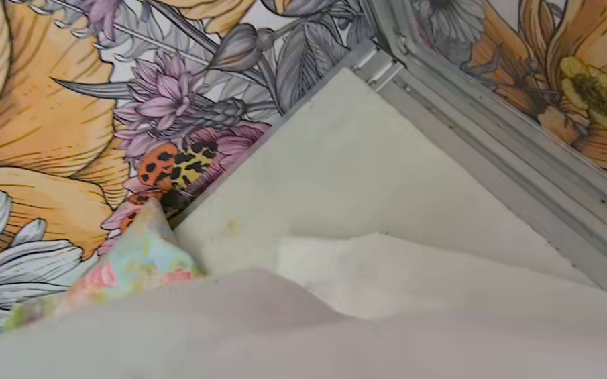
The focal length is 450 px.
distance from camera to the surface at x=569, y=195? Use a full sentence.
The camera sees the surface at x=569, y=195 at a depth of 37.5 cm.
What depth does the camera see the surface at x=294, y=109 at? Use a full sentence.
In this image, the depth of the surface at x=294, y=109 is roughly 53.7 cm.
Is the surface at x=255, y=119 more remote from the camera than the surface at x=569, y=127?
yes
Next: depth of the surface at x=401, y=187 minus depth of the surface at x=502, y=230. Use a full sentence.
Subtracting the depth of the surface at x=502, y=230 from that of the surface at x=401, y=187 gives 5.4 cm.
